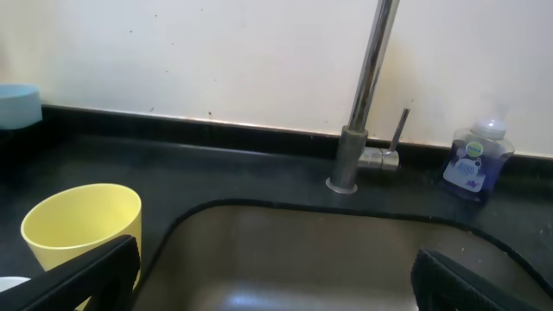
[request] How far is the yellow cup at <89, 214> from where the picture was taken?
[reply] 9.8 in
[request] In the direction the gripper is pointing, how far off is the faucet at <356, 155>?
[reply] 11.2 in
[request] left/right distance from the fingertips to the faucet at <356, 155>
[reply] right: 4.3 in
